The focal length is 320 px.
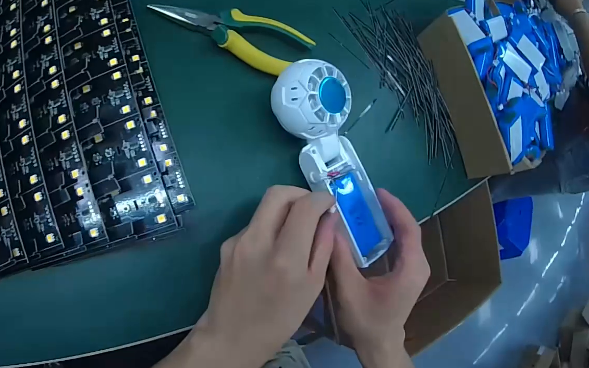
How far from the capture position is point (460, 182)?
1.225 ft

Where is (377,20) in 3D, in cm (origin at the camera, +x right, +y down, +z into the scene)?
(10.9, -19.6, 35.0)

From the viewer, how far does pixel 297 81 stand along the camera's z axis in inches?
8.81

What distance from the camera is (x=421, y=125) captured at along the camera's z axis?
0.35 metres

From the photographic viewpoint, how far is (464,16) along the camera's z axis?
31.2cm

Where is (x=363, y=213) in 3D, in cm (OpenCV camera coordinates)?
(5.9, 2.5, 26.9)

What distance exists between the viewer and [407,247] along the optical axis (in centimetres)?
23.3

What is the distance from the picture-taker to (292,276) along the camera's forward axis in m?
0.17

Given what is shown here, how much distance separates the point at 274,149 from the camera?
0.26 m

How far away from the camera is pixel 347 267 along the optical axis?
9.71 inches

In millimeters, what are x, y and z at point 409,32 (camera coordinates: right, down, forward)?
(158, -193, 371)

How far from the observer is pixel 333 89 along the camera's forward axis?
0.23m
